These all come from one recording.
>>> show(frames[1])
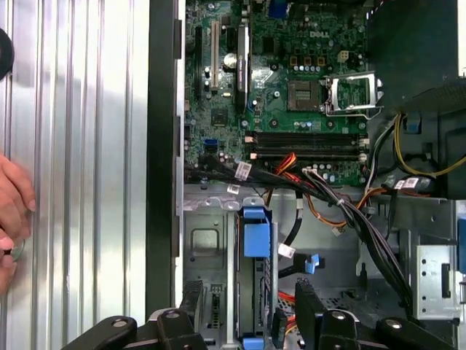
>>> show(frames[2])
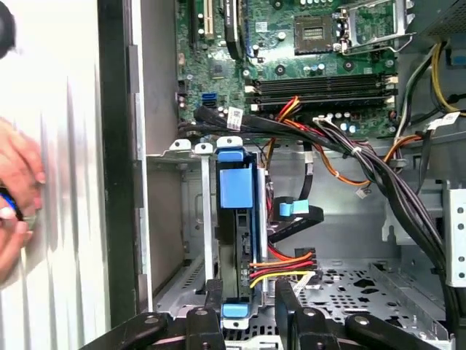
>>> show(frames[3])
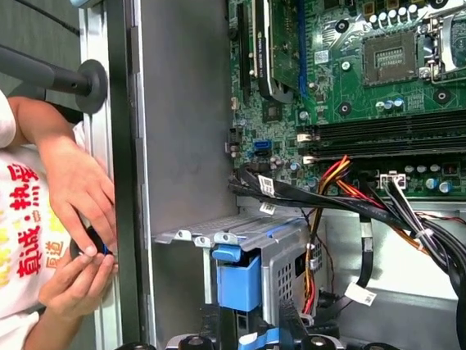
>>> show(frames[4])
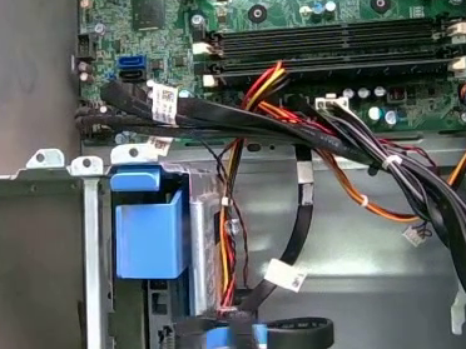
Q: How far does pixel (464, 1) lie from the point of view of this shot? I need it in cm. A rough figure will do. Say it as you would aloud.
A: thirty centimetres
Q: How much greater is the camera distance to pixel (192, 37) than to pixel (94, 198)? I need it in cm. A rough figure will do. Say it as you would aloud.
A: thirteen centimetres
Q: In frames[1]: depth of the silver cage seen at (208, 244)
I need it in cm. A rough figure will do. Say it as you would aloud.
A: thirty-eight centimetres
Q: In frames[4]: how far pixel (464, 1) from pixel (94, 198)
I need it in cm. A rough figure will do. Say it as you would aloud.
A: twenty-five centimetres
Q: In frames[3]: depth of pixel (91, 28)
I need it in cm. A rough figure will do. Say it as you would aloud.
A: fifty centimetres
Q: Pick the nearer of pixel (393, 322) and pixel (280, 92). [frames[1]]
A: pixel (393, 322)
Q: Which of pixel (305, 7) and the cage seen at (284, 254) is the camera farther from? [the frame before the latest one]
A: pixel (305, 7)
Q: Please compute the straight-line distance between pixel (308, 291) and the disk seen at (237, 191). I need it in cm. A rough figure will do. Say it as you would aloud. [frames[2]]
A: fifteen centimetres
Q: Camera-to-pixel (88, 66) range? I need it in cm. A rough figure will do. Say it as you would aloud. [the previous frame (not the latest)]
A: forty-nine centimetres
